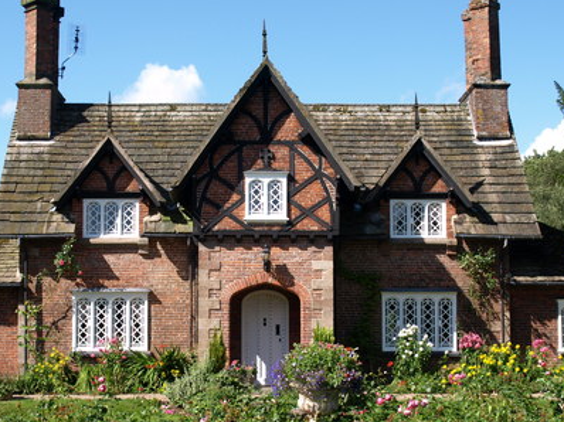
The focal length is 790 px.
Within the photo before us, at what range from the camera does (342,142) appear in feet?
77.5

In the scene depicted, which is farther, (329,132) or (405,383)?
(329,132)

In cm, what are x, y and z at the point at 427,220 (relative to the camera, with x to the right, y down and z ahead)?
(400, 26, 2186)

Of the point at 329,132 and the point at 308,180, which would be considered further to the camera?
the point at 329,132

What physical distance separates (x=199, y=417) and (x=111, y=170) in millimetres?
11068

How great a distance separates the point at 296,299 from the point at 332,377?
30.9 ft

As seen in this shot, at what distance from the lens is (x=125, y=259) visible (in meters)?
21.2

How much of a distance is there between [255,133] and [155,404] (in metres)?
9.18

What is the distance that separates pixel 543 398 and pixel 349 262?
9527 mm

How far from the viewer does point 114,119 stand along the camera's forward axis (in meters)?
24.2

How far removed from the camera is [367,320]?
829 inches

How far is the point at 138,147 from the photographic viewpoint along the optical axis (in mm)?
23153

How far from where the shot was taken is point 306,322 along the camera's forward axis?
65.5 feet

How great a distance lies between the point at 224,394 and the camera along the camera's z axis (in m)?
13.6

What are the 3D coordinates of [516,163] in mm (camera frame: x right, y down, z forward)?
(6820, -1370, 23208)

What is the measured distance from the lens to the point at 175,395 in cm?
1700

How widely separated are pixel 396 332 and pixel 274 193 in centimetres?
506

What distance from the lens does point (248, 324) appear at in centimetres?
2112

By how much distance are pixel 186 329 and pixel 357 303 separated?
184 inches

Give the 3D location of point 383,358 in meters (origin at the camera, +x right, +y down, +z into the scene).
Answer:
(2.71, 3.97, 20.98)
